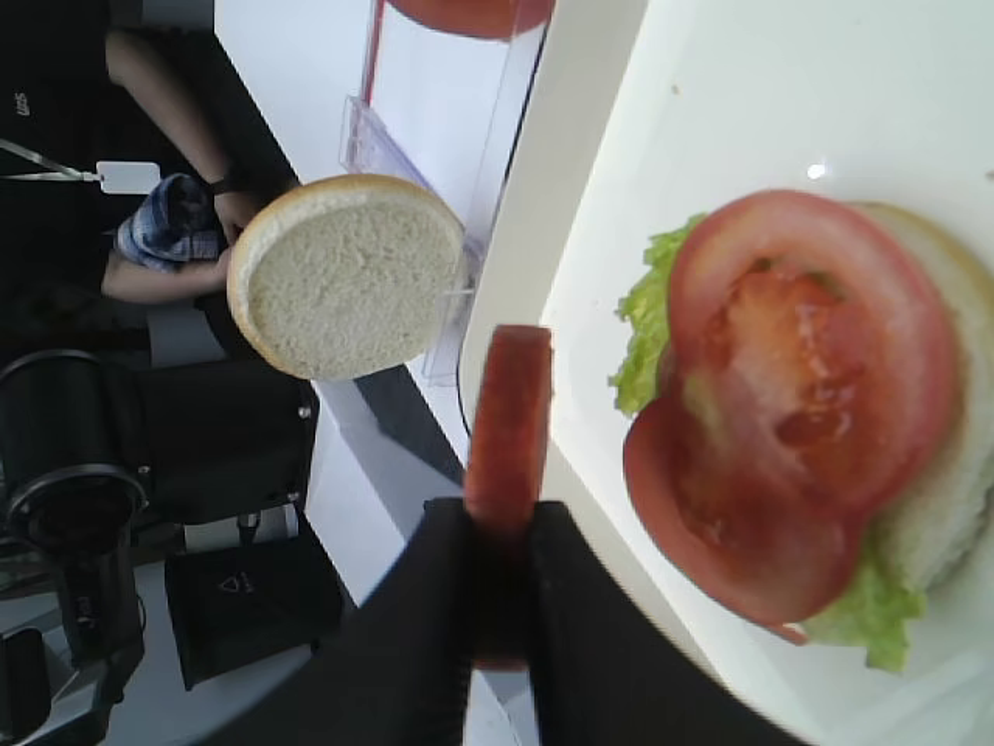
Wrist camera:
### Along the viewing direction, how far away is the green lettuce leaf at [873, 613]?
142 mm or so.

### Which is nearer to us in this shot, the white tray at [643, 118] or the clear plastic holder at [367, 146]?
The closer one is the white tray.

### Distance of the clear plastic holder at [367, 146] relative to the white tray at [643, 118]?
It's about 205 mm.

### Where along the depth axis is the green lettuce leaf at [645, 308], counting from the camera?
Roughly 187 mm from the viewpoint.

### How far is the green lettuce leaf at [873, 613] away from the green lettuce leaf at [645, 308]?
They're about 81 mm apart.

